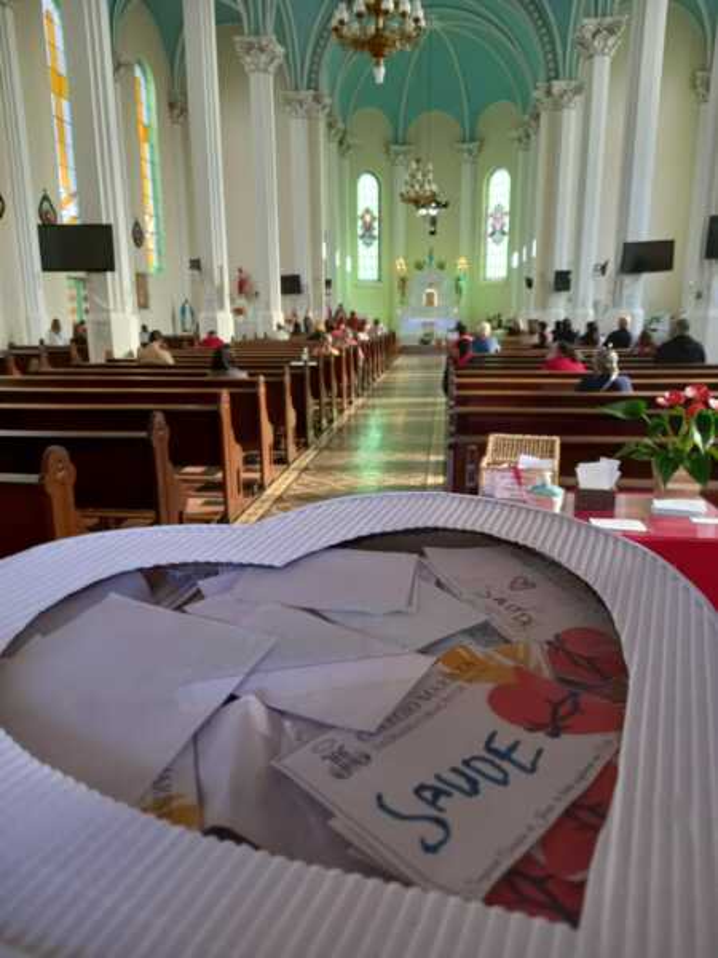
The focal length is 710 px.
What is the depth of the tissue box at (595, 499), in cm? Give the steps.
Edges: (574, 500), (615, 502)
Actual size: about 16.6 cm
Size in pixels = sqrt((615 - 574)^2 + (502 - 500)^2) = 41 px
Depth = focal length * actual size / size in pixels = 710 * 16.6 / 41 = 287.5 cm
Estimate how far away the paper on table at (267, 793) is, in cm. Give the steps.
Edges: (249, 695), (343, 870)
Actual size: about 16.8 cm
Size in pixels = sqrt((343 - 249)^2 + (870 - 695)^2) = 199 px
Depth = focal length * actual size / size in pixels = 710 * 16.8 / 199 = 59.9 cm
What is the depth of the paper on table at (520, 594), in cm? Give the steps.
Edges: (434, 547), (611, 634)
Actual size: about 27.0 cm
Size in pixels = sqrt((611 - 434)^2 + (634 - 547)^2) = 197 px
Depth = focal length * actual size / size in pixels = 710 * 27.0 / 197 = 97.3 cm
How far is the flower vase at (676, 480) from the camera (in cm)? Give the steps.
Edges: (653, 484), (701, 486)
Actual size: about 21.1 cm
Size in pixels = sqrt((701 - 653)^2 + (486 - 484)^2) = 48 px
Depth = focal length * actual size / size in pixels = 710 * 21.1 / 48 = 312.1 cm
